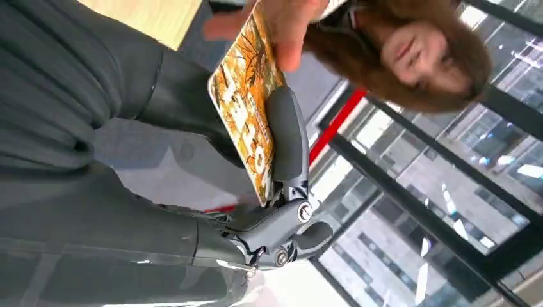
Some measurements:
Operator: Camera distance of point (134, 160)?
A: 1.743 meters
B: 0.392 meters
C: 0.826 meters
D: 3.677 meters
Robot: A: 1.743 meters
Operator: Distance of point (164, 13) from the lens?
A: 0.261 meters
B: 0.543 meters
Robot: B: 0.543 meters
Operator: Please verify whether the lens is less than 0.28 meters from point (170, 28).
A: Yes
B: No
Robot: B: No
Operator: Report the point-to-point distance between point (170, 28) and point (164, 13).
A: 0.033 meters
B: 0.059 meters
Robot: A: 0.033 meters
